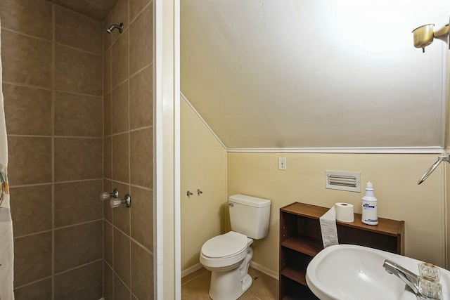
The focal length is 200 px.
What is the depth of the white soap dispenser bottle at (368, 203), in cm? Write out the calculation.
Edge pixels: (369, 181), (369, 225)
Actual size ≈ 27.5 cm
Apparent size = 225 − 181 = 44 px
Distance from the camera = focal length × actual size / apparent size = 200 × 27.5 / 44 = 125.0 cm
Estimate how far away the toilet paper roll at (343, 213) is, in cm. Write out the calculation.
Edge pixels: (344, 202), (344, 222)
Actual size ≈ 12.8 cm
Apparent size = 222 − 202 = 20 px
Distance from the camera = focal length × actual size / apparent size = 200 × 12.8 / 20 = 128.0 cm
